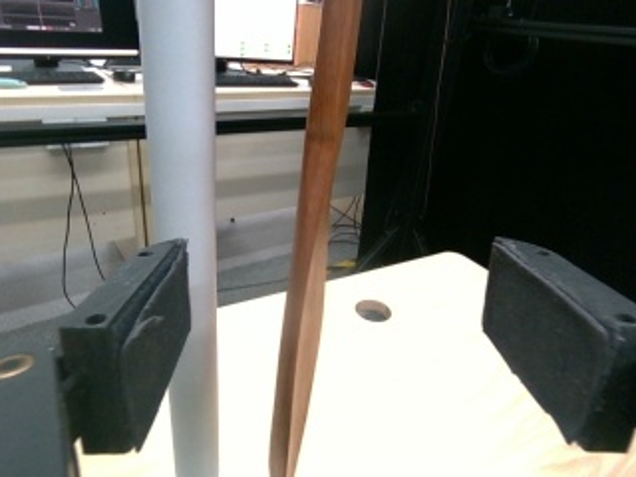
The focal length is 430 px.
1. Tell me the distance from the camera to the spot at 4,60. Report lengths in metres. Round it.
1.3m
2. What's the depth of the spot at 591,189 in this frame? Report lengths in metres. Round it.
1.3m
3. The spot at 410,193 is how far from the camera? Report lengths in metres. Round it.
1.6m
4. Does the spot at 44,44 lie beyond 2m of the camera? Reply YES or NO.
NO
5. How far does the spot at 410,193 sit from the spot at 4,60? Report lengths in metres. Round it.
1.4m
6. Give me the depth of the spot at 358,440. Report lengths in metres. Round it.
0.4m
7. Determine whether the spot at 179,106 is positioned at a distance of less than 0.06m from the camera. Reply YES or NO.
NO
